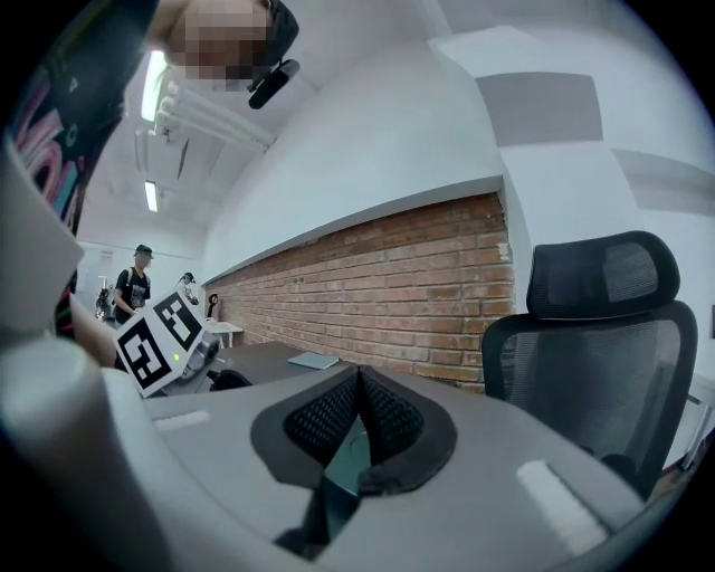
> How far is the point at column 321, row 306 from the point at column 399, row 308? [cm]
Estimated: 46 cm.
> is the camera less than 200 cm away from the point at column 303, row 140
yes
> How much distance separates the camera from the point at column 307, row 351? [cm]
Estimated at 97 cm.
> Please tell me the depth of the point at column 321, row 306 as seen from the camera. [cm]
It's about 92 cm away.
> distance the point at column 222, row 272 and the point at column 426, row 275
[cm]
Roughly 252 cm.
